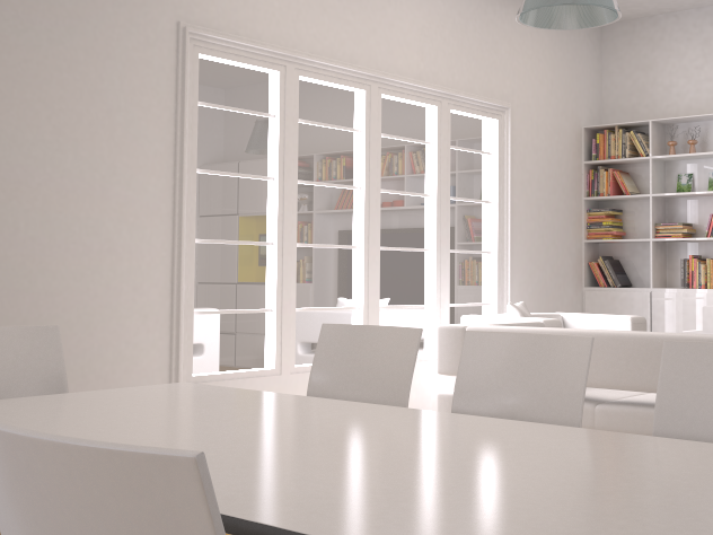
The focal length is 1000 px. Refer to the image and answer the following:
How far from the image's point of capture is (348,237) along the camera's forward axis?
22.1ft

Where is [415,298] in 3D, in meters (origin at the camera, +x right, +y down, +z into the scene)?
(0.43, 0.22, 7.28)

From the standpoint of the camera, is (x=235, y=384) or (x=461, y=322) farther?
(x=461, y=322)

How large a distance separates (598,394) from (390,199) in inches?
102

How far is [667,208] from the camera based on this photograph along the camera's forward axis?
8.72m

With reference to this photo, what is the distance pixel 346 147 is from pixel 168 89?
4.98 feet

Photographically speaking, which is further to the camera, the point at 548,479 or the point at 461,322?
the point at 461,322

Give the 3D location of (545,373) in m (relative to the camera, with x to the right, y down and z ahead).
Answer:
(0.58, 0.33, 3.08)

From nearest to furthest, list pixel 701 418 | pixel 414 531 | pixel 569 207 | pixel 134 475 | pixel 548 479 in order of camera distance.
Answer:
pixel 134 475 < pixel 414 531 < pixel 548 479 < pixel 701 418 < pixel 569 207

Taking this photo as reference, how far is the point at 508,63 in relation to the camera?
26.6ft

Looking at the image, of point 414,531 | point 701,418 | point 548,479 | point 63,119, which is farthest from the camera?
point 63,119

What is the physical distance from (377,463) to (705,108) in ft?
24.3

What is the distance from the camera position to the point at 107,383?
5.33 meters

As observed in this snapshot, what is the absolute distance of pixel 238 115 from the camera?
19.8 ft

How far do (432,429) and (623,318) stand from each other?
4.74 metres

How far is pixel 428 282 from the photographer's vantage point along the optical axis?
7390mm

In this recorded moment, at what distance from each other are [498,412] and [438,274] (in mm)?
4276

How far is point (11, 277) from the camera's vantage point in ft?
16.2

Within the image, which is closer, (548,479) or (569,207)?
(548,479)

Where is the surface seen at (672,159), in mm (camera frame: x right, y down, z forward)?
(2772, -941, 8593)

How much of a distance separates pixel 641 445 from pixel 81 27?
3928mm

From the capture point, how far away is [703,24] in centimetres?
860

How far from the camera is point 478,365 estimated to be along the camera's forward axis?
3.24 metres
